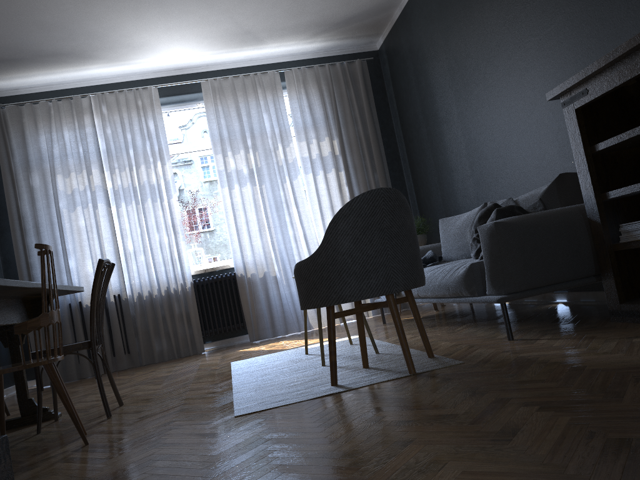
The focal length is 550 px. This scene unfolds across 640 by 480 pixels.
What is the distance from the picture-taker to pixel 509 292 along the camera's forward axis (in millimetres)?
2717

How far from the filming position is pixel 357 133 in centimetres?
604

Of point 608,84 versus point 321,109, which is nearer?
point 608,84

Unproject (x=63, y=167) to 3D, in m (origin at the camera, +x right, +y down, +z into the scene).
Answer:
(-2.54, -0.81, 5.49)

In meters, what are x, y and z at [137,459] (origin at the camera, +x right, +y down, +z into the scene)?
(-0.61, 0.71, 1.87)

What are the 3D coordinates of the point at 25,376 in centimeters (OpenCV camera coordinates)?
(-168, 73, 316)

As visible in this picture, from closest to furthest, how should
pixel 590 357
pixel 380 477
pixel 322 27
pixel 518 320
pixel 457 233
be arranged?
1. pixel 380 477
2. pixel 590 357
3. pixel 518 320
4. pixel 457 233
5. pixel 322 27

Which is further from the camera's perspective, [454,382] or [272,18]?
[272,18]

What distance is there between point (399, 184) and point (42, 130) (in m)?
3.76

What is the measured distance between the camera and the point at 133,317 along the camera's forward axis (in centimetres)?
548

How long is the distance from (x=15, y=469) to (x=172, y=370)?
2.38 metres

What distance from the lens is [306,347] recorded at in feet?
12.3

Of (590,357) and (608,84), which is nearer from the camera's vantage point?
(590,357)

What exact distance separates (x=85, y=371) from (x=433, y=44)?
447cm

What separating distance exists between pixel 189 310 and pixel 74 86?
2.62m

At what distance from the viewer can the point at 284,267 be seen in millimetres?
5723

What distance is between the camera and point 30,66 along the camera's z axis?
5.24 metres

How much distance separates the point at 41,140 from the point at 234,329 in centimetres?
270

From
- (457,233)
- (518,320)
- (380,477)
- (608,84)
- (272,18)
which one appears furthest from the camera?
(272,18)

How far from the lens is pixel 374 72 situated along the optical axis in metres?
6.33

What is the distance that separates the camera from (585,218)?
278 cm

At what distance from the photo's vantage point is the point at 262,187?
5762 mm

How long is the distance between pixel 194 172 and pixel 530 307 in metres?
3.82
